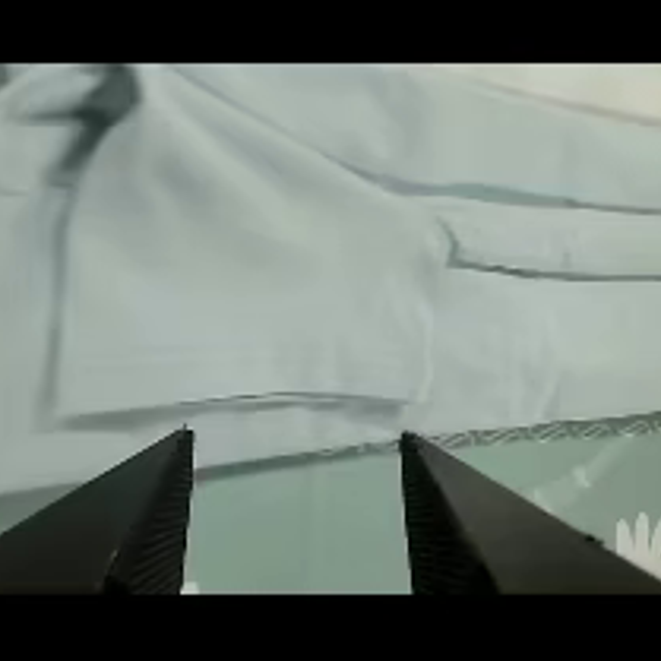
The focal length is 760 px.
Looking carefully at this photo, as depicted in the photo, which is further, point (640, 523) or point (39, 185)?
point (640, 523)

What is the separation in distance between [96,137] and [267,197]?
0.078 metres

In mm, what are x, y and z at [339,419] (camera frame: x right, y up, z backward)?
(5, -42, -364)

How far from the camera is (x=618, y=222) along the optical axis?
17.64 inches

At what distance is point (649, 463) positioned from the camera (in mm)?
471

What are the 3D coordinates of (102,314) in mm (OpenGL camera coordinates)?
(-93, 6, -308)

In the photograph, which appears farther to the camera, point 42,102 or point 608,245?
point 608,245

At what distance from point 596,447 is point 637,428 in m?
0.035

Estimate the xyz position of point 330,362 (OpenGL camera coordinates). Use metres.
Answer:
(0.000, -0.015, -0.360)

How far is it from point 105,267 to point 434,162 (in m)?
0.173

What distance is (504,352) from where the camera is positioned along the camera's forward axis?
0.411m

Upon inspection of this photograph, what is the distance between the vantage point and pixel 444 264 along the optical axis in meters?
0.390

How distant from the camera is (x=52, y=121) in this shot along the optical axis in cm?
29.6

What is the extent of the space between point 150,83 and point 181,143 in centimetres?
2.7

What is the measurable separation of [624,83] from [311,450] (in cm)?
28.2

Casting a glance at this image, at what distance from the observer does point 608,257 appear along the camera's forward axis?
44.6 centimetres

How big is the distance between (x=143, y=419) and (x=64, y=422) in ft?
0.106

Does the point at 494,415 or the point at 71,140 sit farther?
the point at 494,415

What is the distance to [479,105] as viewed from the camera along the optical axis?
396 millimetres

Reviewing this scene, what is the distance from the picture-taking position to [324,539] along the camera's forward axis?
36.2 cm

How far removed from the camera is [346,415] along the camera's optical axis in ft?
1.200
